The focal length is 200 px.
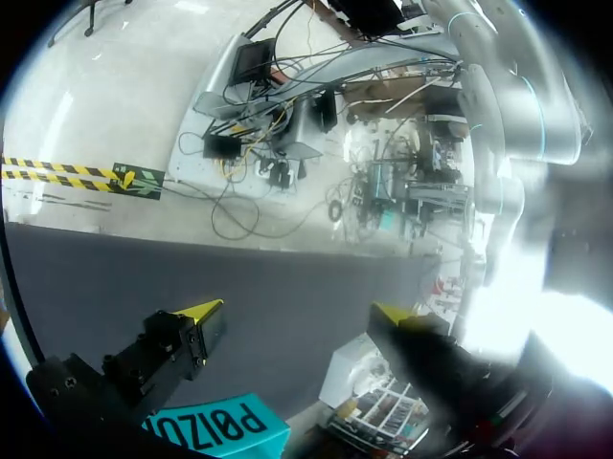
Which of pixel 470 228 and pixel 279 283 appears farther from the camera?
pixel 470 228

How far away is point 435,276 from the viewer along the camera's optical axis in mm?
1895

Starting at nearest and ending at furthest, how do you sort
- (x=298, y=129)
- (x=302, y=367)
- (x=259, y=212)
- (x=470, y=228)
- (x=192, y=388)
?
(x=192, y=388) < (x=302, y=367) < (x=298, y=129) < (x=259, y=212) < (x=470, y=228)

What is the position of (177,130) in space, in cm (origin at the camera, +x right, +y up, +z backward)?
(-63.6, 52.9, -81.8)

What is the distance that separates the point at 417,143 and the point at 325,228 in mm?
1874

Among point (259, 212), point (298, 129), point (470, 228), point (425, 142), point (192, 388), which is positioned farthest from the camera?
point (425, 142)

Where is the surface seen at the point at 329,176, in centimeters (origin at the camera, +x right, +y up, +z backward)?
(26.5, 48.5, -171.2)

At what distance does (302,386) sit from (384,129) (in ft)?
9.938

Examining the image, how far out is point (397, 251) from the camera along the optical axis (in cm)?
260.7

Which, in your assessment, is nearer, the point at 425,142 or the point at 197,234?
the point at 197,234

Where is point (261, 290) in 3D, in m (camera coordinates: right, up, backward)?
(-0.080, -0.125, -0.413)

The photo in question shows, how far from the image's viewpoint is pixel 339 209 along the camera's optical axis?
1859mm

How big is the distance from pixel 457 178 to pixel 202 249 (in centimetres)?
251.2

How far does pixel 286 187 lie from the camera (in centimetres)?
119.5

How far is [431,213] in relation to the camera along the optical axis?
7.122ft

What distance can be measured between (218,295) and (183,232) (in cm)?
76.1

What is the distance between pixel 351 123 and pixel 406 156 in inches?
35.95

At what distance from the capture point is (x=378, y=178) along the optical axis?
2024 millimetres

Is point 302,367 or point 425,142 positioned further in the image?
point 425,142

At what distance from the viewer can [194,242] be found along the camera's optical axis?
0.985 meters

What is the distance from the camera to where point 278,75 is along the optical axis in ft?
2.916

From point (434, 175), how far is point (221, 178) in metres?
2.234

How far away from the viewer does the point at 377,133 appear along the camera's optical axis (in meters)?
2.322
